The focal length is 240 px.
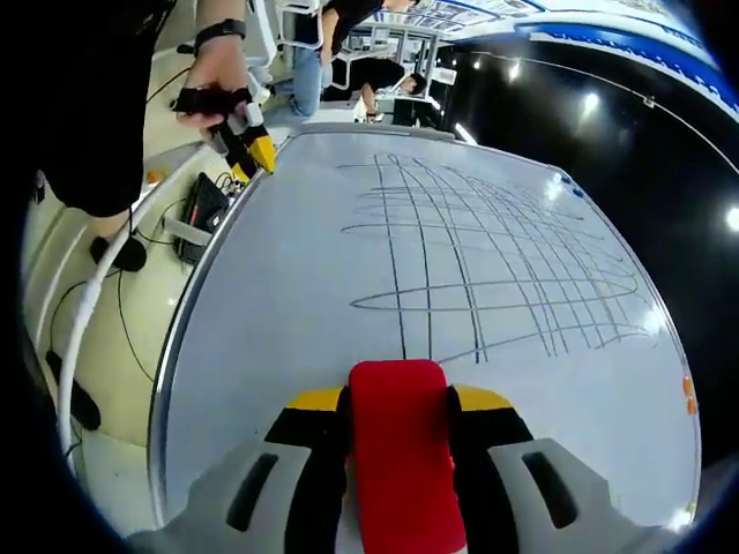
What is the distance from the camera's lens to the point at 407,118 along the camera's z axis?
404.6 centimetres

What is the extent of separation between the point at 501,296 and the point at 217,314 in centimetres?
21.8

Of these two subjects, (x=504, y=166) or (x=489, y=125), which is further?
(x=489, y=125)

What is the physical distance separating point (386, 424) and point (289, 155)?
36.6 cm

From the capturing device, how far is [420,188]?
270 millimetres

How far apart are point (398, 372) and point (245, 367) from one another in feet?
0.311

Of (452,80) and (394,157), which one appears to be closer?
(394,157)

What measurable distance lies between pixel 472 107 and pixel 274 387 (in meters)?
4.312

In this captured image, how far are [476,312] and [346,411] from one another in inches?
4.48

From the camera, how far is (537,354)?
0.150 m

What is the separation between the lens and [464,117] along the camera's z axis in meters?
3.299

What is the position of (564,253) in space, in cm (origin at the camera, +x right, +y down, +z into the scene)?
(20.0, -3.3, 23.2)

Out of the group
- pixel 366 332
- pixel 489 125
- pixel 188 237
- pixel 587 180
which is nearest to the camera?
pixel 366 332

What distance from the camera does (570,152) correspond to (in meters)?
1.638

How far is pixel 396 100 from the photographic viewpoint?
3.801m

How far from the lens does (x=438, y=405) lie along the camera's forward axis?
4.11 inches

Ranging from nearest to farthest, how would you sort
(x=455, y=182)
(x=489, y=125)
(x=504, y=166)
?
(x=455, y=182) < (x=504, y=166) < (x=489, y=125)

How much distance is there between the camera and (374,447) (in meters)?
0.091

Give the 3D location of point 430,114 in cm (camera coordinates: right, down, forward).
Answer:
(76.1, -330.0, 397.2)

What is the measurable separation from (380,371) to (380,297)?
0.059 metres

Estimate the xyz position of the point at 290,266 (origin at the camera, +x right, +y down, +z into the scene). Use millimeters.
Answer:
(-79, -12, 178)

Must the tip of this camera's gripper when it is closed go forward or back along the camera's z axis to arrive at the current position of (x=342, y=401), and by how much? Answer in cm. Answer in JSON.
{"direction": "back", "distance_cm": 2.7}

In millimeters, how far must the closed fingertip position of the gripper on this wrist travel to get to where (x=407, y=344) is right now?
27

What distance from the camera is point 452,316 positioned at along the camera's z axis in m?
0.165

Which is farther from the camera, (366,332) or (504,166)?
(504,166)

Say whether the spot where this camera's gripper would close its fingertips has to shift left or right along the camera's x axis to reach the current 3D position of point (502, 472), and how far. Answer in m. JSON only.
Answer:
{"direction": "right", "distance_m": 0.019}

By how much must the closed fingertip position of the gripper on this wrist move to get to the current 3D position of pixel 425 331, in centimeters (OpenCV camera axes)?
(1.1, -2.3, 2.8)
